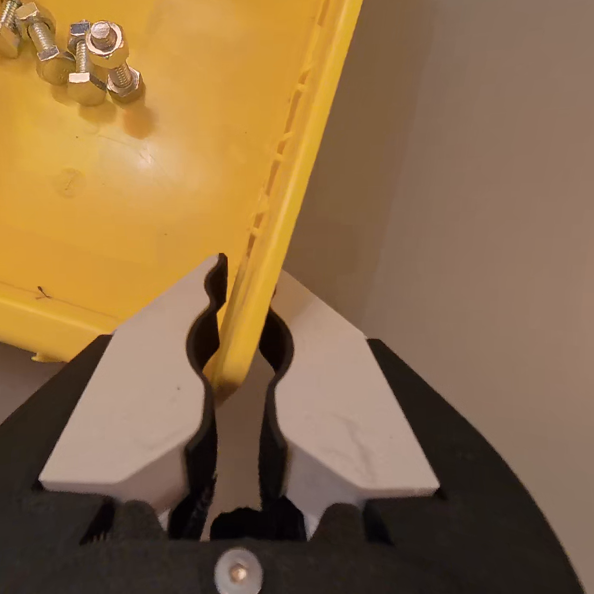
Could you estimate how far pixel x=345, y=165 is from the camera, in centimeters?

20.3 centimeters

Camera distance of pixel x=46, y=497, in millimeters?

56 millimeters

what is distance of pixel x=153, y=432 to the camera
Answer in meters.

0.069 meters

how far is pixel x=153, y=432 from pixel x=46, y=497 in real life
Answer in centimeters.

1.9 centimeters

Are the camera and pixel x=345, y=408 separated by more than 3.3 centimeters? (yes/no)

yes

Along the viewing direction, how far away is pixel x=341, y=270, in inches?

7.7 inches

